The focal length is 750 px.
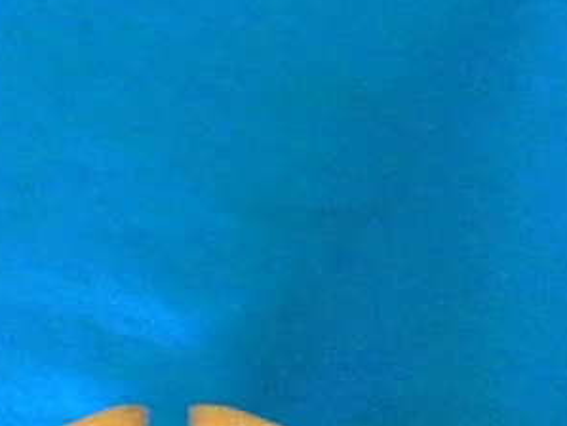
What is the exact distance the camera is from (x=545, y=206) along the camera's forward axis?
0.113 m

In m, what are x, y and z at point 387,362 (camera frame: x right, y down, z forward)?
(0.016, 0.023, 0.122)

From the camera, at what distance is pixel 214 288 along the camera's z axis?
12.3 cm

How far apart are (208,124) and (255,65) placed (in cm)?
1.2

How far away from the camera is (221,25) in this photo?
0.368 ft

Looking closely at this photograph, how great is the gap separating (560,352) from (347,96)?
0.160ft

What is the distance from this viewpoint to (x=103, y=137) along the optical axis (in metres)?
0.119

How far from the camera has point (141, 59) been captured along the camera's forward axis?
11.5 centimetres

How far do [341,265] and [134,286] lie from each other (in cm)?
3.4

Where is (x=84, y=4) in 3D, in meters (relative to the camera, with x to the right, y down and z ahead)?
(-0.031, -0.033, 0.114)

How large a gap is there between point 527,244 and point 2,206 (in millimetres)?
83

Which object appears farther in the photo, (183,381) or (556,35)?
(183,381)

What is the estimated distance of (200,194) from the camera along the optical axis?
0.119 meters

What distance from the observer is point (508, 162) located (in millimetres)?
112

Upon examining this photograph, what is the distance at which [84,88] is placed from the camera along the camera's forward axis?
117mm

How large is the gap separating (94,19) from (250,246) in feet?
0.143

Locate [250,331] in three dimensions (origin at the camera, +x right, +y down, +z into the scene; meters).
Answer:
(-0.006, 0.019, 0.124)

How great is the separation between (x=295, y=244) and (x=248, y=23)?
0.035 m

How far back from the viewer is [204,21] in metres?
0.112
